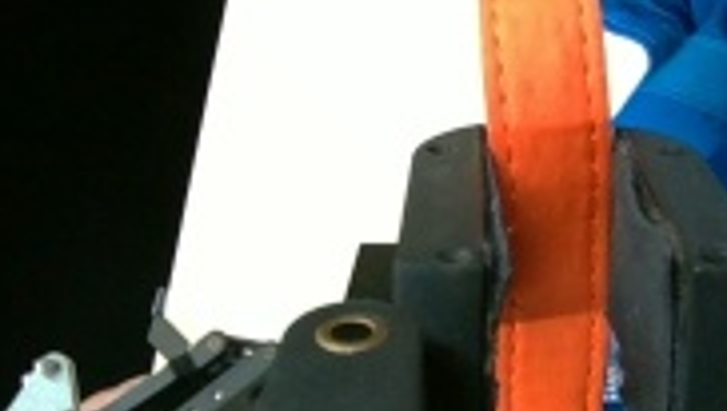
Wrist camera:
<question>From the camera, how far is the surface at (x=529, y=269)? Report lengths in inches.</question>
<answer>Maybe 4.3 inches.</answer>
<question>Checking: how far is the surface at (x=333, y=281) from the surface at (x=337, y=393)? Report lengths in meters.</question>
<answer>About 0.424 meters.</answer>
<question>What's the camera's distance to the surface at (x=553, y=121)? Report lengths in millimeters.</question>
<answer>Looks like 99 millimeters.</answer>
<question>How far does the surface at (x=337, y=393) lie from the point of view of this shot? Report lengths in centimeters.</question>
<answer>6.6 centimeters from the camera.</answer>
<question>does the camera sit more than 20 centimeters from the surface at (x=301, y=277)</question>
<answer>yes</answer>
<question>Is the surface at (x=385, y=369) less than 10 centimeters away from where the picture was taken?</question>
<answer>yes</answer>
